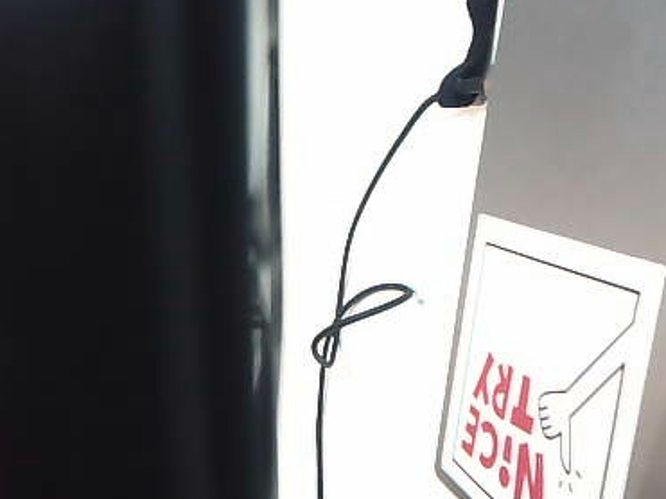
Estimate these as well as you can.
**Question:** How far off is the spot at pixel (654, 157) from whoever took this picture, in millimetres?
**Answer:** 198 mm

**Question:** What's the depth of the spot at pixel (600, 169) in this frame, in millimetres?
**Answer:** 216 mm

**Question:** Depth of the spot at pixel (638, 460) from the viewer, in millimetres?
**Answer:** 195 mm

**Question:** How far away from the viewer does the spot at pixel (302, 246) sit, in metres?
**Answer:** 0.543 m

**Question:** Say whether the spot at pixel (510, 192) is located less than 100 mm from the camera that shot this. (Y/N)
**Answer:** N

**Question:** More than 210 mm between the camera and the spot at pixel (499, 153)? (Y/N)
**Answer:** Y

